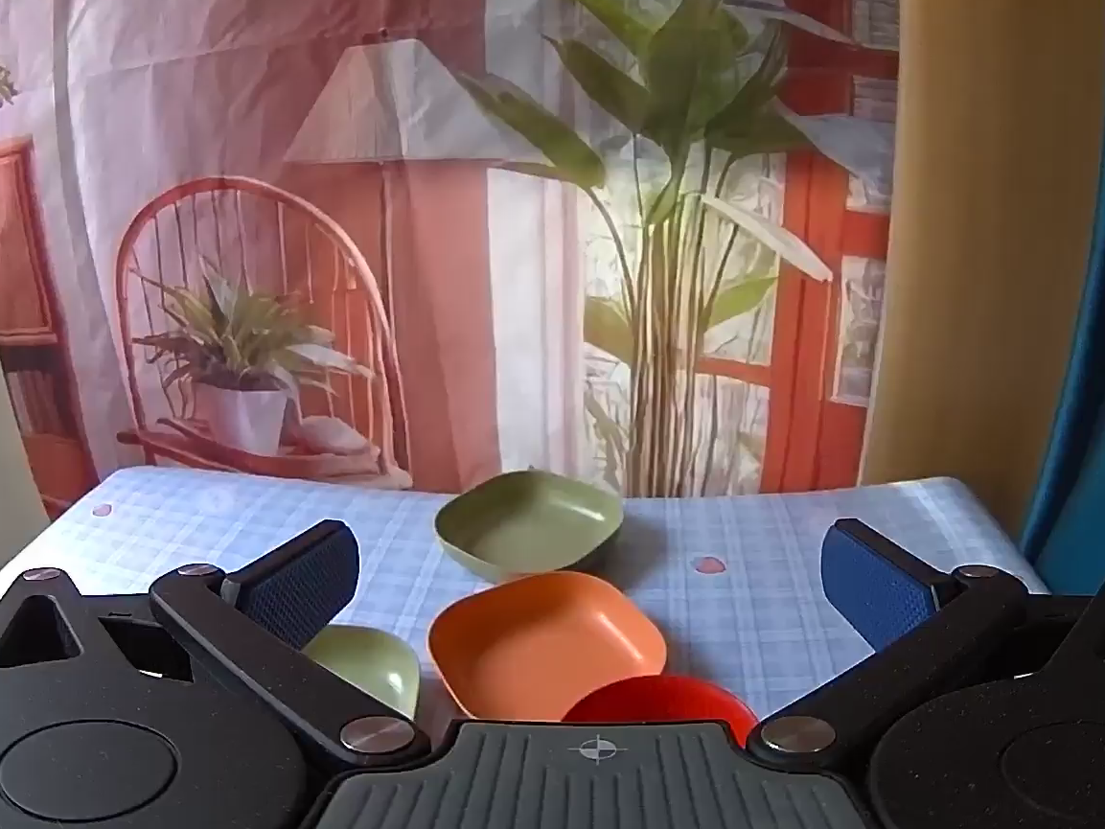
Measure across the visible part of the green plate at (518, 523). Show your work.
Actual size ≈ 16.6 cm
Edges: (439, 539), (621, 506)
Apparent size = √((621 − 439)² + (539 − 506)²) = 185 px
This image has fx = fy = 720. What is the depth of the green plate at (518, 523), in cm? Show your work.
Distance from the camera = focal length × actual size ÷ apparent size = 720 × 16.6 ÷ 185 = 64.6 cm
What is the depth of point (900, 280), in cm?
67.9
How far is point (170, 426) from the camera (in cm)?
86.7
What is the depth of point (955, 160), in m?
0.629
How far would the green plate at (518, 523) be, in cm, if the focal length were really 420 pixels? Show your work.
Distance from the camera = focal length × actual size ÷ apparent size = 420 × 16.6 ÷ 185 = 37.7 cm
